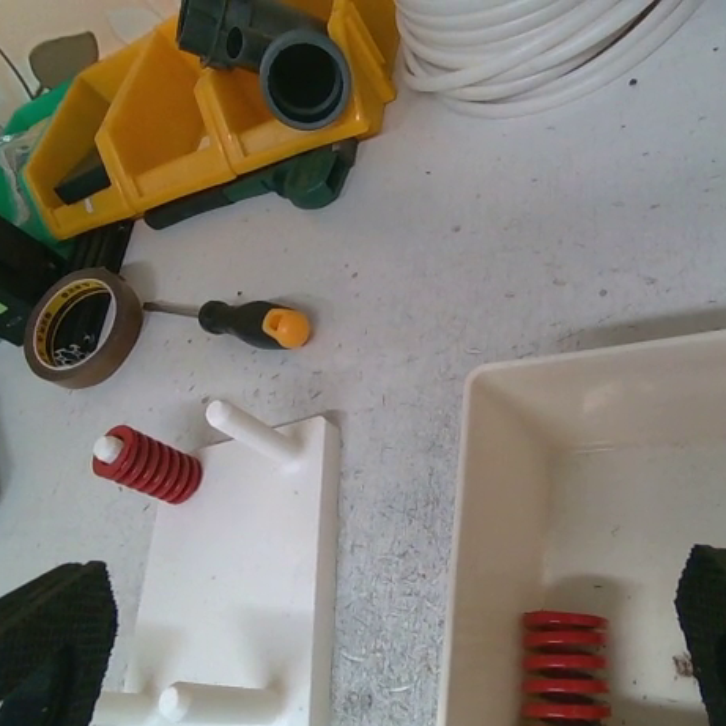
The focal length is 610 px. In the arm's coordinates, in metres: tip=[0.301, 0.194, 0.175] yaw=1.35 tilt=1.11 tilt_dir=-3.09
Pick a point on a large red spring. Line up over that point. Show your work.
Large red spring: at (136, 460)
Spot straight below the gripper: (596, 680)
Error right in the picture ≈ -0.208 m
Error up in the picture ≈ 0.110 m
Picture right, in the arm's axes = (cos(yaw), sin(yaw)) = (cos(1.35), sin(1.35)) = (0.219, 0.976)
Picture up, in the arm's axes = (-sin(yaw), cos(yaw)) = (-0.976, 0.219)
Move = error right × picture right + error up × picture up = -0.208 × (0.219, 0.976) + 0.110 × (-0.976, 0.219) = (-0.153, -0.179) m
Target = tip + move = (0.301, 0.194) + (-0.153, -0.179) = (0.148, 0.015) m
Distance to move = √((-0.153)² + (-0.179)²) = 0.235 m
Lined up before the move (within 0.02 m)? 0.235 ≥ 0.02, so no
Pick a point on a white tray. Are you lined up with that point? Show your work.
White tray: at (608, 460)
Spot straight below the gripper: (596, 680)
Error right in the picture ≈ 0.016 m
Error up in the picture ≈ 0.084 m
Picture right, in the arm's axes = (cos(yaw), sin(yaw)) = (cos(1.35), sin(1.35)) = (0.219, 0.976)
Picture up, in the arm's axes = (-sin(yaw), cos(yaw)) = (-0.976, 0.219)
Move = error right × picture right + error up × picture up = 0.016 × (0.219, 0.976) + 0.084 × (-0.976, 0.219) = (-0.078, 0.034) m
Target = tip + move = (0.301, 0.194) + (-0.078, 0.034) = (0.223, 0.228) m
Distance to move = √((-0.078)² + 0.034²) = 0.085 m
Lined up (within 0.02 m)? 0.085 ≥ 0.02, so no
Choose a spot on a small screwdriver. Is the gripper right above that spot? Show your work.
Small screwdriver: at (262, 323)
Spot straight below the gripper: (596, 680)
Error right in the picture ≈ -0.158 m
Error up in the picture ≈ 0.200 m
Picture right, in the arm's axes = (cos(yaw), sin(yaw)) = (cos(1.35), sin(1.35)) = (0.219, 0.976)
Picture up, in the arm's axes = (-sin(yaw), cos(yaw)) = (-0.976, 0.219)
Move = error right × picture right + error up × picture up = -0.158 × (0.219, 0.976) + 0.200 × (-0.976, 0.219) = (-0.230, -0.110) m
Target = tip + move = (0.301, 0.194) + (-0.230, -0.110) = (0.071, 0.084) m
Distance to move = √((-0.230)² + (-0.110)²) = 0.255 m
Lined up (within 0.02 m)? 0.255 ≥ 0.02, so no
